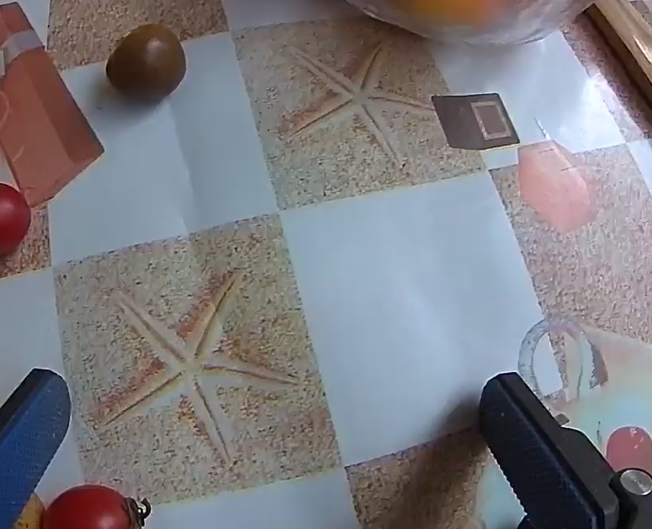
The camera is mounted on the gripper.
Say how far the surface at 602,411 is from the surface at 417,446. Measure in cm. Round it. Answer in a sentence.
Measured point to point, the surface at 602,411 and the surface at 417,446 are 6 cm apart.

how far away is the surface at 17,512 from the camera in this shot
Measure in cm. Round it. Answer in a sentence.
The camera sees the surface at 17,512 at a depth of 7 cm.

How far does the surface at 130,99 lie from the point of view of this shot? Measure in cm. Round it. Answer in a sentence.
The camera sees the surface at 130,99 at a depth of 13 cm.

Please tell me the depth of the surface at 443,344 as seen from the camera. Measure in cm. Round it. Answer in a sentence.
Measured from the camera, the surface at 443,344 is 12 cm away.

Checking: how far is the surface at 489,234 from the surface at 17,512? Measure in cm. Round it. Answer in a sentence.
The Euclidean distance from the surface at 489,234 to the surface at 17,512 measures 13 cm.

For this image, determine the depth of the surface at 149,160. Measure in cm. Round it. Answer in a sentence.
The surface at 149,160 appears at a camera distance of 13 cm.

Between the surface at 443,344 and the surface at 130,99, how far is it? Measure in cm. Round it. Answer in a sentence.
The 3D distance between the surface at 130,99 and the surface at 443,344 comes to 11 cm.

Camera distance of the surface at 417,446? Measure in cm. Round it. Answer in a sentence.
The scene depth at the surface at 417,446 is 11 cm.

